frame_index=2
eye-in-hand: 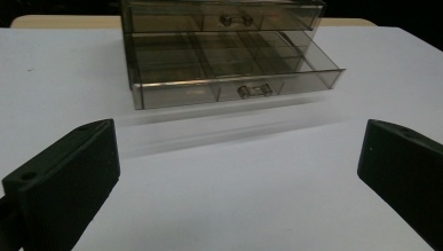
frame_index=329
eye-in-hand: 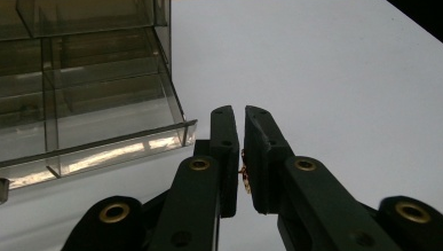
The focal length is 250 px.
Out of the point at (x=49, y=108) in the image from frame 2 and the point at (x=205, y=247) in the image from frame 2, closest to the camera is the point at (x=205, y=247) in the image from frame 2.
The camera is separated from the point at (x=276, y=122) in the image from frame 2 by 11 inches.
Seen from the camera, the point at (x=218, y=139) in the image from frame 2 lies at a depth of 10 inches.
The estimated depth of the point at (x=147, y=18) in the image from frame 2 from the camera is 10 inches.
